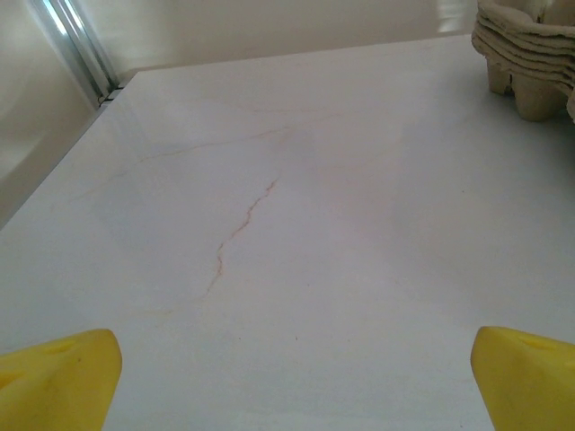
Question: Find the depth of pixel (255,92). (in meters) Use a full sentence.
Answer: Seen from the camera, pixel (255,92) lies at a depth of 0.352 meters.

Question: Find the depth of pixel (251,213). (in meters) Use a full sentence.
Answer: Seen from the camera, pixel (251,213) lies at a depth of 0.233 meters.

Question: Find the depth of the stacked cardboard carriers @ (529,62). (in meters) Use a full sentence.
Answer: Seen from the camera, the stacked cardboard carriers @ (529,62) lies at a depth of 0.216 meters.

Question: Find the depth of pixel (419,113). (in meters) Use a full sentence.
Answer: Seen from the camera, pixel (419,113) lies at a depth of 0.284 meters.

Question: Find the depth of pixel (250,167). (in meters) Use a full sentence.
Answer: Seen from the camera, pixel (250,167) lies at a depth of 0.268 meters.

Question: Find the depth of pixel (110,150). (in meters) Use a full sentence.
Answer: Seen from the camera, pixel (110,150) lies at a depth of 0.320 meters.

